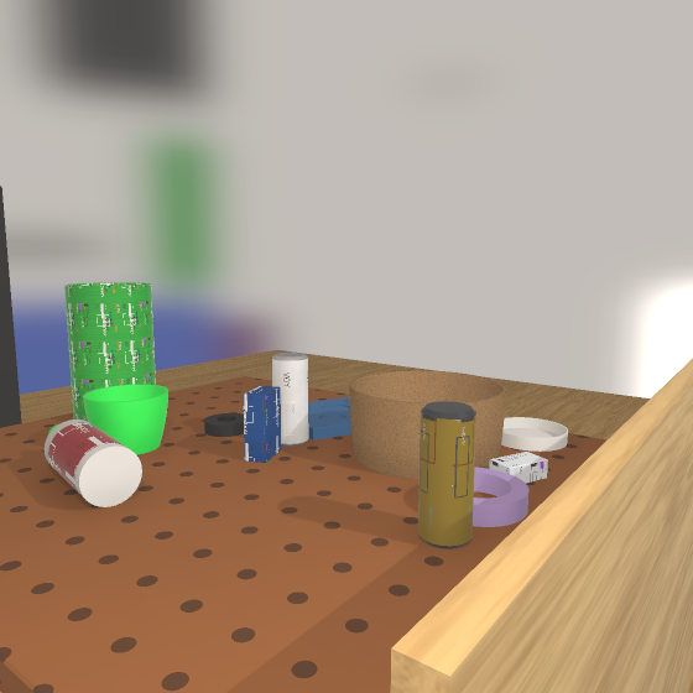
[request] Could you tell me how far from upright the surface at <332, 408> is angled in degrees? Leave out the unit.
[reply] 89
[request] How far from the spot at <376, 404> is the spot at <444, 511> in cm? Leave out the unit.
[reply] 21.6
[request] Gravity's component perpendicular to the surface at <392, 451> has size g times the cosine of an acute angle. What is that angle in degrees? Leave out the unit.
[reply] 85
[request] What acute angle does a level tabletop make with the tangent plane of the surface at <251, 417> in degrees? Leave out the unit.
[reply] 90
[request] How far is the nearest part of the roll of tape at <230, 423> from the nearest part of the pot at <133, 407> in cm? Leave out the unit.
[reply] 6.7
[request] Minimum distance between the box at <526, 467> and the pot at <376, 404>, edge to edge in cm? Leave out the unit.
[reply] 1.2
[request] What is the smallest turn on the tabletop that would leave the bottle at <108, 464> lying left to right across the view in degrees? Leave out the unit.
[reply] 49
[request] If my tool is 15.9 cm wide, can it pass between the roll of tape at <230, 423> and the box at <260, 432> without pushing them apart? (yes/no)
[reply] no
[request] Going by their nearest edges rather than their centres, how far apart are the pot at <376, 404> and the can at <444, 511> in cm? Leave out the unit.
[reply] 12.1
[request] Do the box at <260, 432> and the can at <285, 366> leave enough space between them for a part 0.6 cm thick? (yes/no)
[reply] yes
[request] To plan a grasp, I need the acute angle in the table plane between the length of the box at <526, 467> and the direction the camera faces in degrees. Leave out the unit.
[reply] 61
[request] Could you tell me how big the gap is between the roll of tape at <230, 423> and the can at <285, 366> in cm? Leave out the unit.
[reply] 6.1
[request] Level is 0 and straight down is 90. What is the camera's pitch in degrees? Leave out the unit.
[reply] 9
